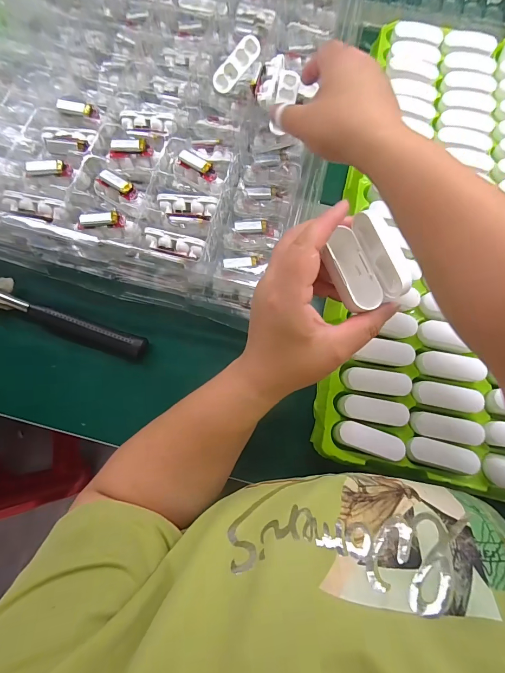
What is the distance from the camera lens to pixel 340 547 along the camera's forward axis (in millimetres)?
220

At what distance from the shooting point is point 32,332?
0.37 metres

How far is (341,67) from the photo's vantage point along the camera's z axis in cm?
26.0

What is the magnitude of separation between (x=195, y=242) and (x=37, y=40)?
33.6 cm

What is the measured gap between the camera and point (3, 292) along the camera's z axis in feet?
1.22

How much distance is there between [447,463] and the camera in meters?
0.32

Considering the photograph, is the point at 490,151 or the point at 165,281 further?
the point at 490,151

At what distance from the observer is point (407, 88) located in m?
0.41

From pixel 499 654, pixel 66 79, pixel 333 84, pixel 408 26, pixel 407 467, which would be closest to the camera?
pixel 499 654

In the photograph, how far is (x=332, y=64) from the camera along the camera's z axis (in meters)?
0.27

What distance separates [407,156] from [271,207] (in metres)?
0.15

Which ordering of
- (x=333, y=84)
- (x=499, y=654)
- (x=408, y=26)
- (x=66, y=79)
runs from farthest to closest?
(x=408, y=26) → (x=66, y=79) → (x=333, y=84) → (x=499, y=654)

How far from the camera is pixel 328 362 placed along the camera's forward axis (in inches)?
9.32

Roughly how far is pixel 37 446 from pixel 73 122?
0.90 metres

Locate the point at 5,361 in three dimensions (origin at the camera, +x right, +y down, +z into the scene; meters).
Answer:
(-0.292, 0.030, 0.391)

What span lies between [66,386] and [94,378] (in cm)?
3.5

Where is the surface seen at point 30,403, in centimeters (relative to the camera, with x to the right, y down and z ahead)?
(-25.8, 7.9, 38.6)

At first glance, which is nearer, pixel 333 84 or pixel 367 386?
pixel 333 84

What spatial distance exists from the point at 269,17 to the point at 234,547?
0.57 meters

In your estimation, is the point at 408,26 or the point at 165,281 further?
the point at 408,26

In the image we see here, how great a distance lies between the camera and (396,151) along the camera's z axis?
9.52 inches

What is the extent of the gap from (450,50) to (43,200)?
52.6cm

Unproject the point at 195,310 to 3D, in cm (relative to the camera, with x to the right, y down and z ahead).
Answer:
(-6.6, -3.0, 38.4)
